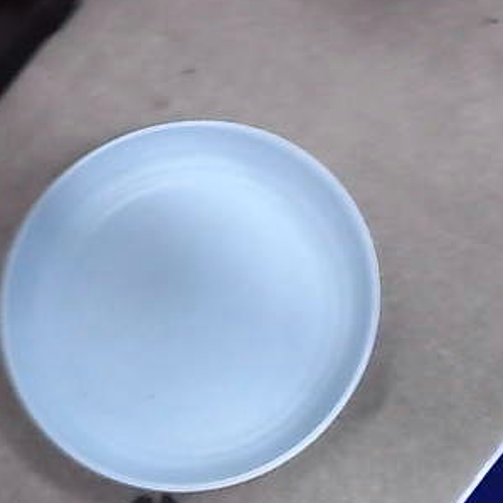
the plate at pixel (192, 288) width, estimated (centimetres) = 19.9
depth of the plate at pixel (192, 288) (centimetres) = 41.2
